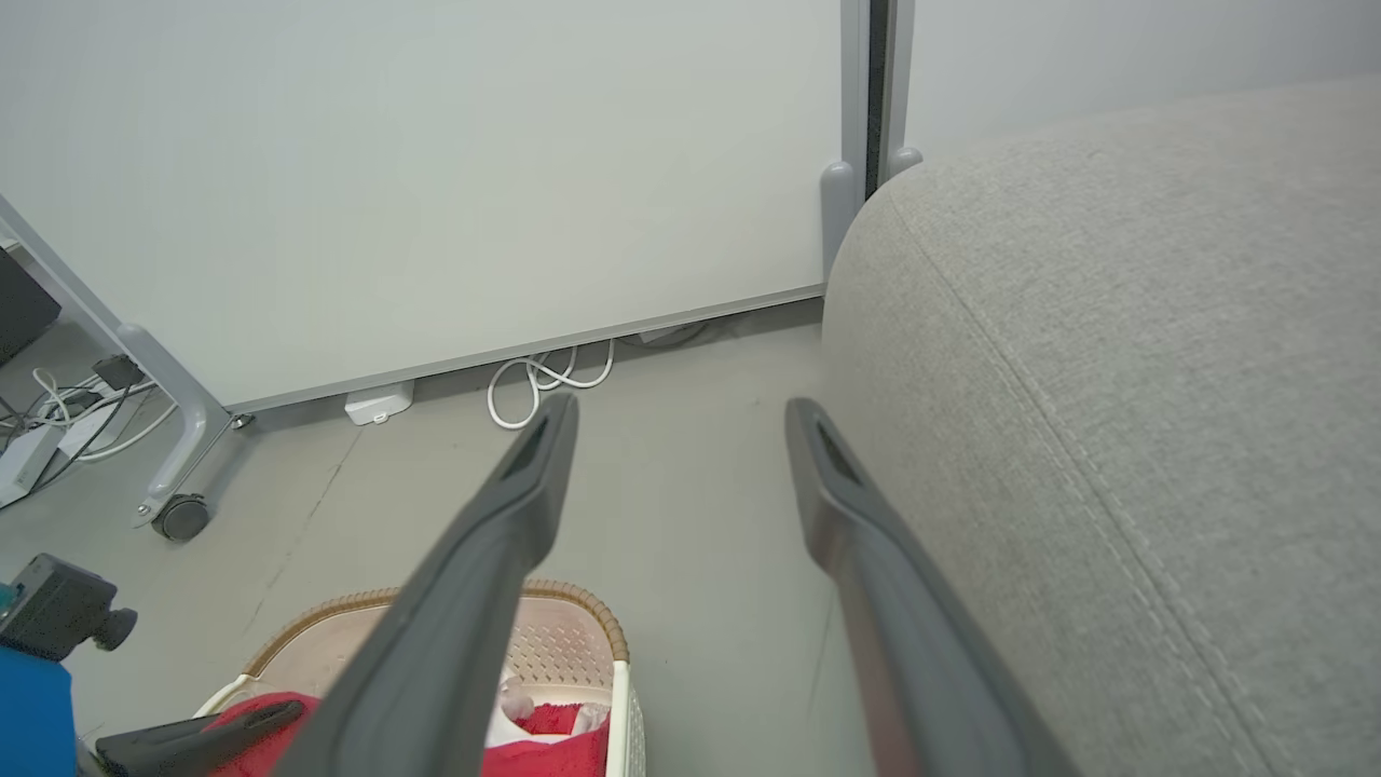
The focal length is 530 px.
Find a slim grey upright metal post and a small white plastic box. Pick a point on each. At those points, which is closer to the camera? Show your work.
Slim grey upright metal post: pixel (852, 108), depth ~ 58.2 cm
Small white plastic box: pixel (378, 404), depth ~ 81.2 cm
Compare the depths: 58.2 < 81.2
Closer: slim grey upright metal post
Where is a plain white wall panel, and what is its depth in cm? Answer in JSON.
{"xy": [432, 162], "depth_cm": 58.3}
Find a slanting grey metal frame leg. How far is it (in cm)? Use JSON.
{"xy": [163, 379], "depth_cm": 72.5}
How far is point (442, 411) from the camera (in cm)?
80.7
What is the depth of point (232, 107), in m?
0.53
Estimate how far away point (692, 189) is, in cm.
62.8
